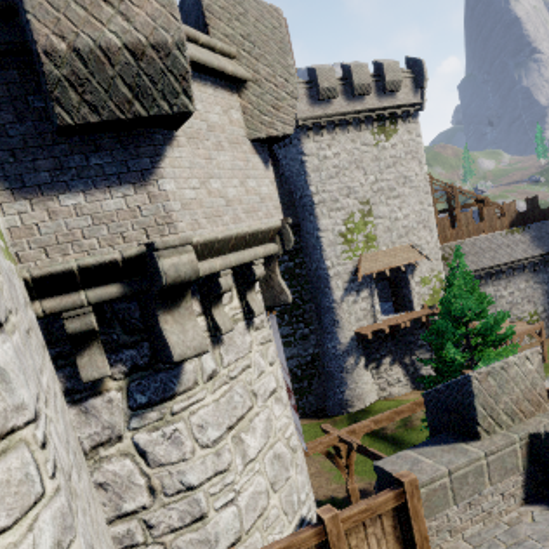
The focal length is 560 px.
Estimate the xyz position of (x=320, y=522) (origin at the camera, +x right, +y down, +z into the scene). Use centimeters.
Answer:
(53, 282, 598)

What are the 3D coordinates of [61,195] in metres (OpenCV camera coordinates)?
(-2.14, -0.76, 6.16)

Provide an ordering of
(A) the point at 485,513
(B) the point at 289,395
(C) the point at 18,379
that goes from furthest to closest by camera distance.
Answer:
1. (B) the point at 289,395
2. (A) the point at 485,513
3. (C) the point at 18,379

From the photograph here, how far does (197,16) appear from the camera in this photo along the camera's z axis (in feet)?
28.8

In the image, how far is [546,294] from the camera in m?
45.7

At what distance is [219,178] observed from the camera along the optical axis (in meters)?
7.73

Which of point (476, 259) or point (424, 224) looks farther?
point (476, 259)

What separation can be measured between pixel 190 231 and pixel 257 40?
11.8 feet

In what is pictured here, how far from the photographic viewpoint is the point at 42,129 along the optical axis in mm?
6120

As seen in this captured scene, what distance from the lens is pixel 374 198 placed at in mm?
39590

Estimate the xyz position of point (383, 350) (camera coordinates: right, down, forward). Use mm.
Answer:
(8171, 5683, 40232)

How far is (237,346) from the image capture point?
8277 mm

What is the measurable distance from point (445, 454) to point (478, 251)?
1584 inches

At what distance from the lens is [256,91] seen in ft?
28.8

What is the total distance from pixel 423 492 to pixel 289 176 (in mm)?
34866

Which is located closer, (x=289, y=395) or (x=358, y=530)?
(x=358, y=530)

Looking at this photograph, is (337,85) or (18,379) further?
(337,85)

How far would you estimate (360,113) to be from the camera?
38.8 metres

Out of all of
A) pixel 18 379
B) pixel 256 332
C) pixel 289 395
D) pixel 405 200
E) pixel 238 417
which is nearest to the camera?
pixel 18 379

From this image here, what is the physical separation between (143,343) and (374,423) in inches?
482

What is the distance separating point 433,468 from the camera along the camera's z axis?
673 cm

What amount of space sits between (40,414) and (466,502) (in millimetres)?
5763

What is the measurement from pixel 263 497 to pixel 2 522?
6.48 m
